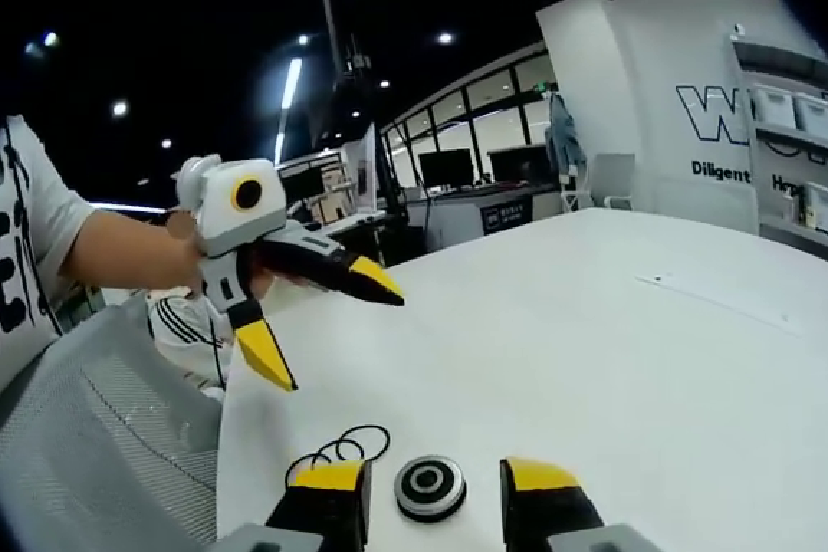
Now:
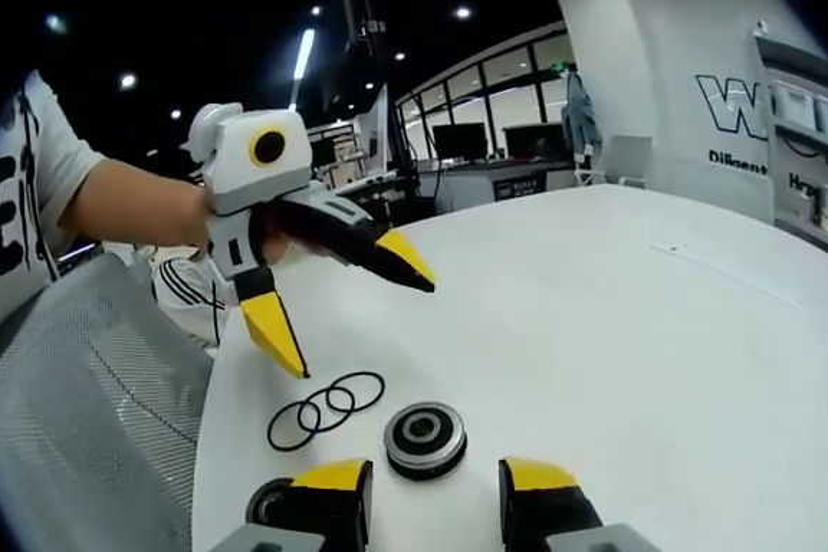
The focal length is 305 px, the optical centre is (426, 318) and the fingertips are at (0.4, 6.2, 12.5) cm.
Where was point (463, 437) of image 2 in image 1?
[463, 485]
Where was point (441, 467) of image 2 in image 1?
[444, 512]
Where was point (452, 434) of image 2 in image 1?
[453, 484]
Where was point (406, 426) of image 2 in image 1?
[412, 477]
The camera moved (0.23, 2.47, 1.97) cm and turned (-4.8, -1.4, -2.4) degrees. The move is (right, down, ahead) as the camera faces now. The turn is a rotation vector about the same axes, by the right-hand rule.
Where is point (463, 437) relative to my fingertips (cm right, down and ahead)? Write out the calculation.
Same point in image 1: (463, 485)
Lens distortion: too large to triangulate
Estimated depth ≈ 14.6 cm
Right of the camera ≈ 1.9 cm
Down from the camera ≈ 6.1 cm
From the fingertips = (right, down, depth) - fingertips = (1.9, 6.1, 14.6) - (0.4, 6.2, 12.5) = (1.5, -0.1, 2.1) cm
Would closing now pinch that exact spot? no
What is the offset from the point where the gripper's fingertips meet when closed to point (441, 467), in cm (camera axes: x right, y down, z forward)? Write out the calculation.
Same point in image 1: (444, 512)
Lens distortion: too large to triangulate
Estimated depth ≈ 13.7 cm
Right of the camera ≈ 0.8 cm
Down from the camera ≈ 7.3 cm
From the fingertips = (right, down, depth) - fingertips = (0.8, 7.3, 13.7) - (0.4, 6.2, 12.5) = (0.4, 1.1, 1.2) cm
Would closing now pinch that exact spot? maybe
